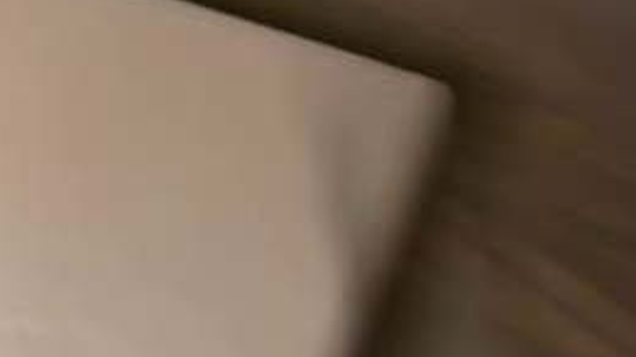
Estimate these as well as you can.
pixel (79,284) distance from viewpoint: 23.4 cm
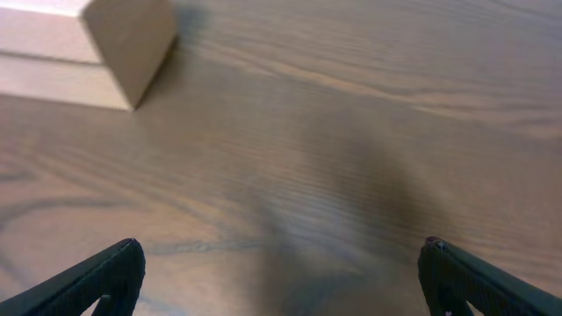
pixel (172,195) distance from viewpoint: 23.2 cm
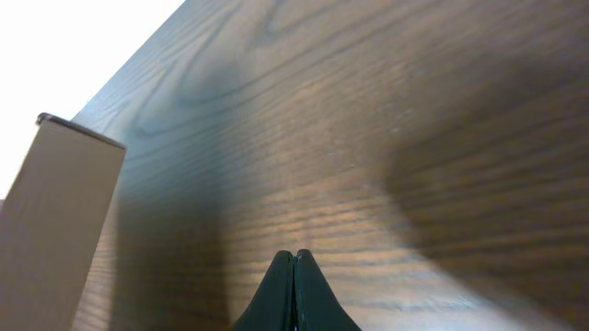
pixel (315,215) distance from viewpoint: 15.8 cm
